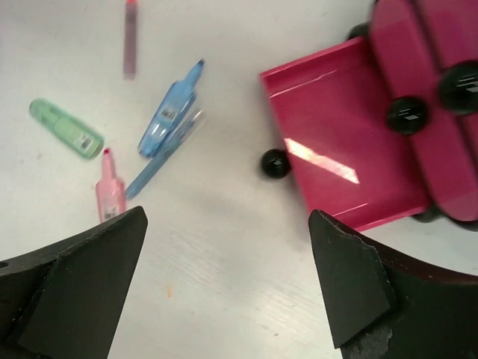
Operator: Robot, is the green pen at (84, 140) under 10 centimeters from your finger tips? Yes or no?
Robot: No.
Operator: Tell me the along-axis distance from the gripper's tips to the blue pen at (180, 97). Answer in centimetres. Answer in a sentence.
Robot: For the fingertips to be even with the blue pen at (180, 97), the arm must advance 17.6 centimeters.
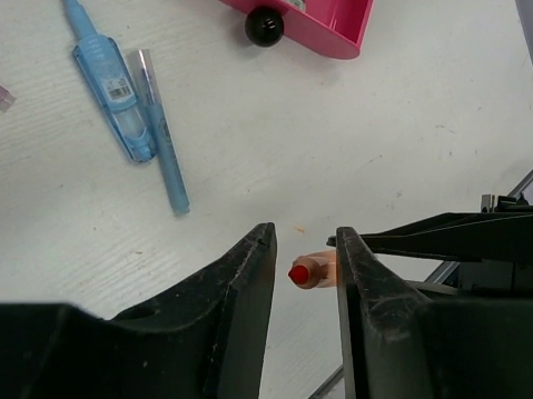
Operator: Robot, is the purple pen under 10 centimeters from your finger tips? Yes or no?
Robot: No.
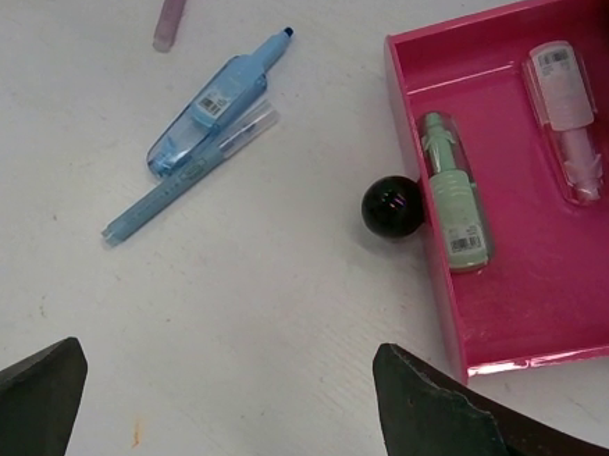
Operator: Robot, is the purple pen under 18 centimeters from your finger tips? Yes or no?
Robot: No.
